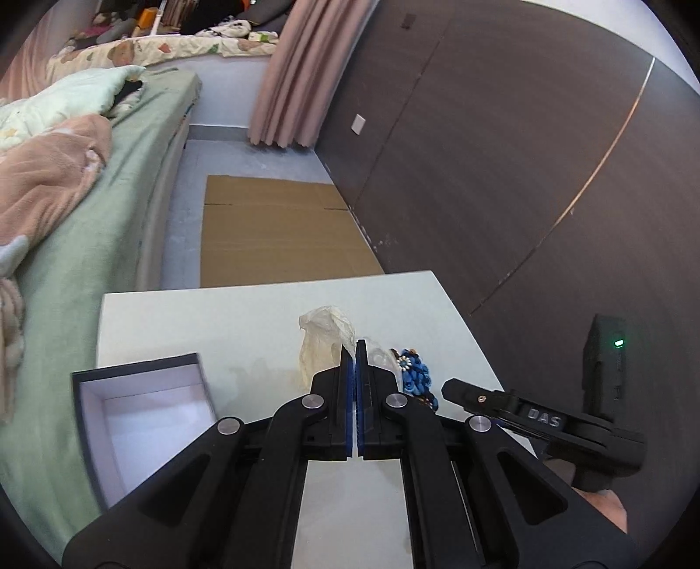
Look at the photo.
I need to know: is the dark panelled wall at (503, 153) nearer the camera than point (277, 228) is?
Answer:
Yes
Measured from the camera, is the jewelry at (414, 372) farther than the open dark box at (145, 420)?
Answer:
Yes
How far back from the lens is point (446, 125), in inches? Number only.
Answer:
29.8
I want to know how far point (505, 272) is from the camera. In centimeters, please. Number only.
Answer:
64.2
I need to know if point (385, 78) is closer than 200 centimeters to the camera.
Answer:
Yes
